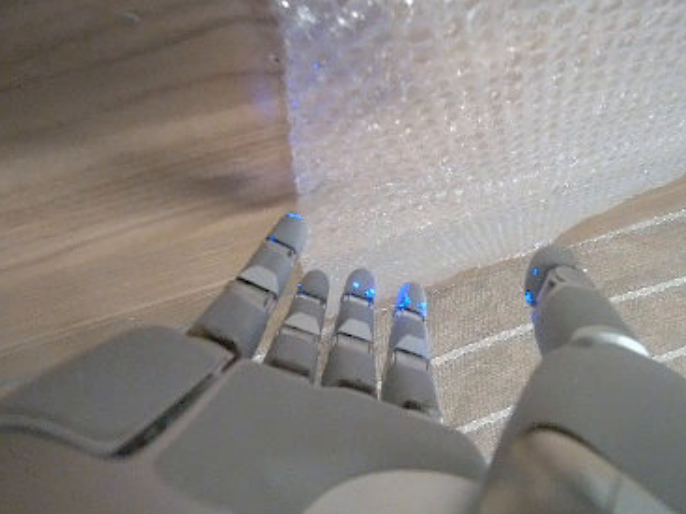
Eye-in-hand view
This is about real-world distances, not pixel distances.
the spot at pixel <514, 169> distance from the spot at pixel <496, 187>: 2.3 cm
the spot at pixel <219, 75> camera depth: 14.3 cm
the spot at pixel <142, 73> observed depth: 13.5 cm
